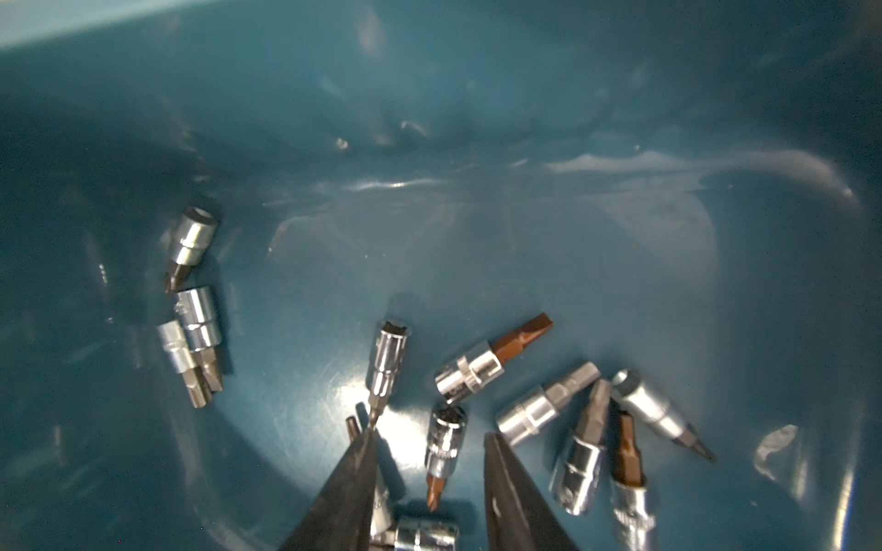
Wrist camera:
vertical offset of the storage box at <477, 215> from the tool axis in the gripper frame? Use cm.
6 cm up.
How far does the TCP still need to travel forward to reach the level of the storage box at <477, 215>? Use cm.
About 3 cm.
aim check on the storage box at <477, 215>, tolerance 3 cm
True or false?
False.
